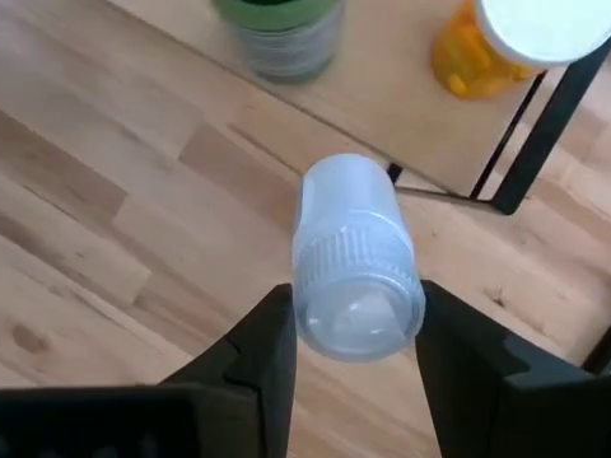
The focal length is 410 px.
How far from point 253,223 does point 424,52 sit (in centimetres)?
19.4

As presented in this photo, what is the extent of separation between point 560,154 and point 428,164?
20.3 centimetres

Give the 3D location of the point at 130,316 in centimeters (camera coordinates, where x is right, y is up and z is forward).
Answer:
(-14.5, -7.2, 34.5)

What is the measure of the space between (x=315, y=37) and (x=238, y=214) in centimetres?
20.8

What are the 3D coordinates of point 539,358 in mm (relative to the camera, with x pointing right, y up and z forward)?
(37, -21, 64)

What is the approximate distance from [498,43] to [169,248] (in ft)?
0.938

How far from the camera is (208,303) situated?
0.342m

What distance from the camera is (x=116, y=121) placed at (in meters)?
0.332

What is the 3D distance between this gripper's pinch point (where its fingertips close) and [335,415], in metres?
0.276

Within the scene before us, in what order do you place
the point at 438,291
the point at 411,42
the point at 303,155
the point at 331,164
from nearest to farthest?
the point at 438,291 → the point at 331,164 → the point at 411,42 → the point at 303,155

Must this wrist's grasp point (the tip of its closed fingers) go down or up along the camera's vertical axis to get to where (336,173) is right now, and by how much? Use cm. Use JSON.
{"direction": "up", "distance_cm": 3.6}

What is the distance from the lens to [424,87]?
185mm

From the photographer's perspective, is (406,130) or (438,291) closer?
(438,291)

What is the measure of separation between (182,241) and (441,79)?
0.237 m

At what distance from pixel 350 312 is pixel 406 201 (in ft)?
0.831

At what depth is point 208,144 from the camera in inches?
13.05

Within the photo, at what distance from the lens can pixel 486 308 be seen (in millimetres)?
336

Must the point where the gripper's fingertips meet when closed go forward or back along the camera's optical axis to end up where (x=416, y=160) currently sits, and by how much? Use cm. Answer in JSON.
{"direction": "forward", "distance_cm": 7.9}

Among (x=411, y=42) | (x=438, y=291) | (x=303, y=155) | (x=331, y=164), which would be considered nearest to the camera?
(x=438, y=291)

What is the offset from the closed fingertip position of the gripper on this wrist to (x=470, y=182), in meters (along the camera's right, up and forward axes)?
(0.062, 0.040, 0.079)

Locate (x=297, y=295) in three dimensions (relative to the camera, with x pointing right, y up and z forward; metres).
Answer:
(-0.002, -0.015, 0.094)

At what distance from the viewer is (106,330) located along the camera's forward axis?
0.347 m

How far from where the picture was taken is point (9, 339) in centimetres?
35.0

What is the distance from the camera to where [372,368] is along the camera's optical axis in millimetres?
343

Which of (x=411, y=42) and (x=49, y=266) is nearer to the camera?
(x=411, y=42)

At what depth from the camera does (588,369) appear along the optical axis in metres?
0.331

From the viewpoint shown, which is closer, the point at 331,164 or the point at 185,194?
the point at 331,164
